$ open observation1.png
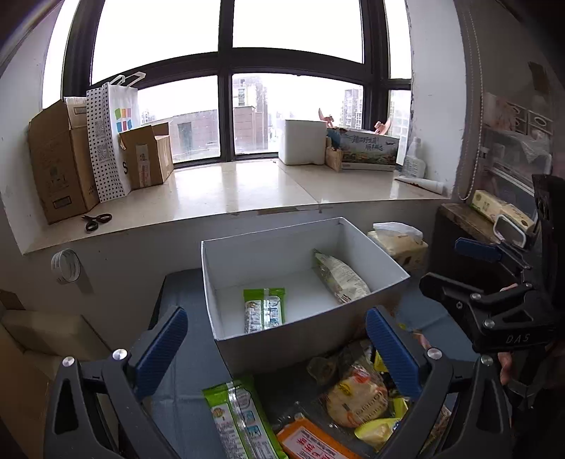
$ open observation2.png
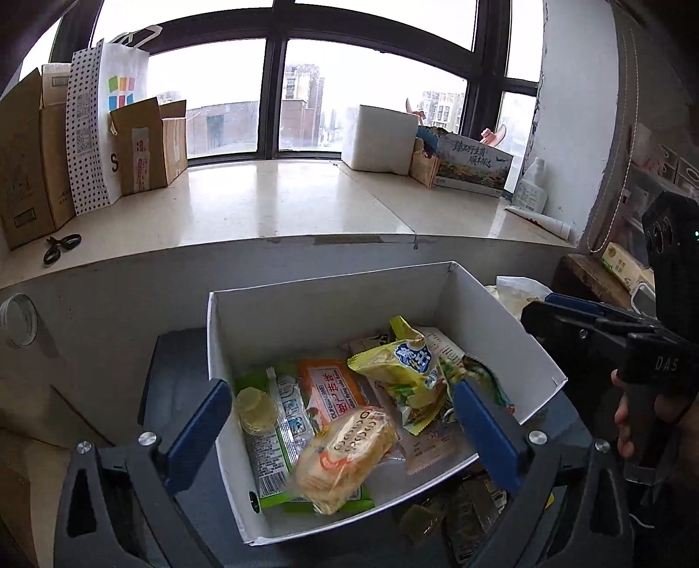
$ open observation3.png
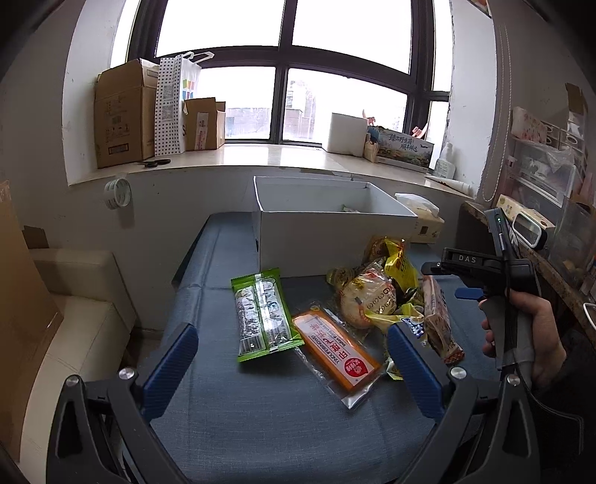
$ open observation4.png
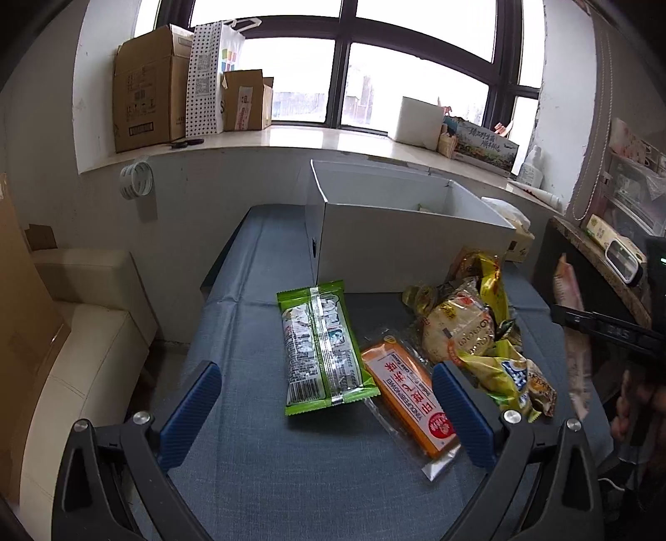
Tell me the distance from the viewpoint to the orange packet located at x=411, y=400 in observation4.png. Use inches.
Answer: 8.1 inches
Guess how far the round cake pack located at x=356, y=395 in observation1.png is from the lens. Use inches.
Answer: 8.2 inches
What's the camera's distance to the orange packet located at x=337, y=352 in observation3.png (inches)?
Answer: 10.1 inches
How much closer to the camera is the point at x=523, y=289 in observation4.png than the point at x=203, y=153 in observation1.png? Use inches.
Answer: 18.9 inches
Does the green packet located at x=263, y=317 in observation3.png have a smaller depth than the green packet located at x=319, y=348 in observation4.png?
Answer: No
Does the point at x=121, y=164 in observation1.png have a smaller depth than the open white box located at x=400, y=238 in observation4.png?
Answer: No
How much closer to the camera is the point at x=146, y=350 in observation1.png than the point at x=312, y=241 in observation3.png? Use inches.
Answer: 11.4 inches
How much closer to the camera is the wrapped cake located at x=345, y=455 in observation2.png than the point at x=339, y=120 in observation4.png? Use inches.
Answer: 27.3 inches
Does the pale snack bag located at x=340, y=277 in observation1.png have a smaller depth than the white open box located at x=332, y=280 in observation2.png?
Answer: No
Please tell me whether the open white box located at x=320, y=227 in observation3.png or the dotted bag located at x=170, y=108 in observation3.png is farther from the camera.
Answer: The dotted bag
